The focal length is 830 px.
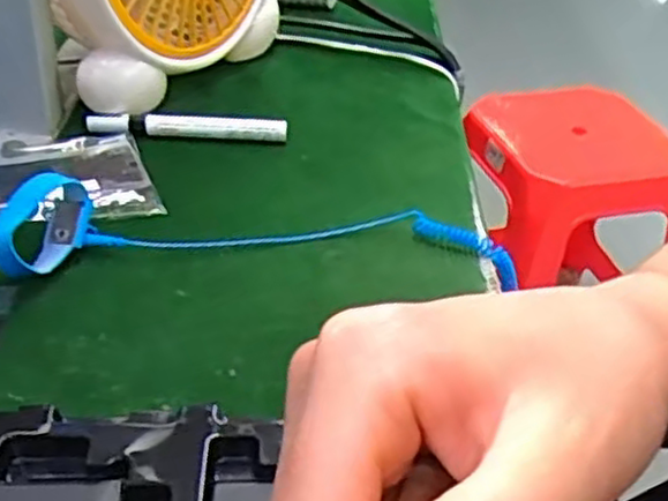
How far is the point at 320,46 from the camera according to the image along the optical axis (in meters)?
0.739

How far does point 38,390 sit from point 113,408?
0.125 feet

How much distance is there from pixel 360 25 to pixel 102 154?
0.945 ft

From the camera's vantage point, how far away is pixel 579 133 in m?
1.248

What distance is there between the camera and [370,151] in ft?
2.017

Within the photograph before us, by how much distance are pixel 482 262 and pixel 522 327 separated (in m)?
0.334

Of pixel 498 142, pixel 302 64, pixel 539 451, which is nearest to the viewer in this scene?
pixel 539 451

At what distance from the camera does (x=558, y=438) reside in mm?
154

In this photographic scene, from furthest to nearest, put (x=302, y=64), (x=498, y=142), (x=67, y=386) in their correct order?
(x=498, y=142)
(x=302, y=64)
(x=67, y=386)

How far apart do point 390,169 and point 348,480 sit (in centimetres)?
45.8

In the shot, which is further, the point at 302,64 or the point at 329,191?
the point at 302,64

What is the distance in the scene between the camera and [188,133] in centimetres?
60.0

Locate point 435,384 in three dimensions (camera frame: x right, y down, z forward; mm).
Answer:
(20, 26, 159)

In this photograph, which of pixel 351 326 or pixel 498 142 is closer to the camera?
pixel 351 326

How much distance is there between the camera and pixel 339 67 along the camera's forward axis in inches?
28.43

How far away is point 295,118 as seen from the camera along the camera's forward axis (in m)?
0.665

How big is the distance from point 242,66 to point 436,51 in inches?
6.87

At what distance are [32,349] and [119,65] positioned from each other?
0.790 feet

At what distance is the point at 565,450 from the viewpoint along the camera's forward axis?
152mm

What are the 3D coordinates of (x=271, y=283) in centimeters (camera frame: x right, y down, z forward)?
(-3.6, 1.9, 47.3)

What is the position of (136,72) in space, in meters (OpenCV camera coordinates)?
(-0.143, -0.129, 0.600)

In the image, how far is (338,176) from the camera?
583 mm

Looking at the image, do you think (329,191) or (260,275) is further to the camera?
(329,191)
